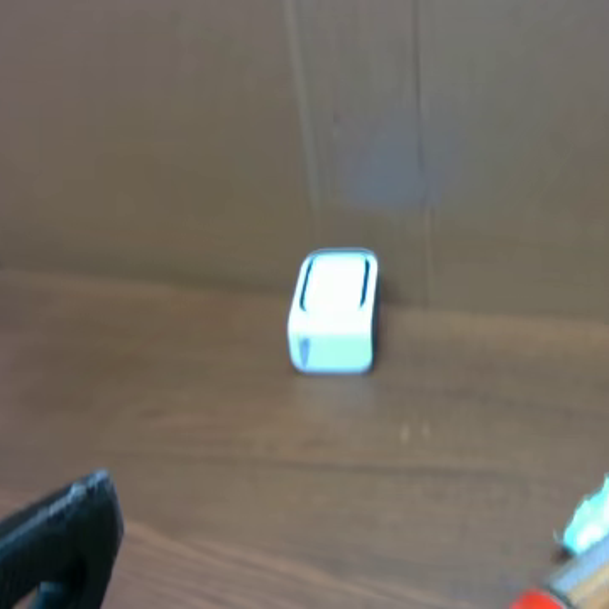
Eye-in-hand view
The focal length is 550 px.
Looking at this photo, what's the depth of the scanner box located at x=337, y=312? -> 0.583 m
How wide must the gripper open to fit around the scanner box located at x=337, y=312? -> 0.095 m
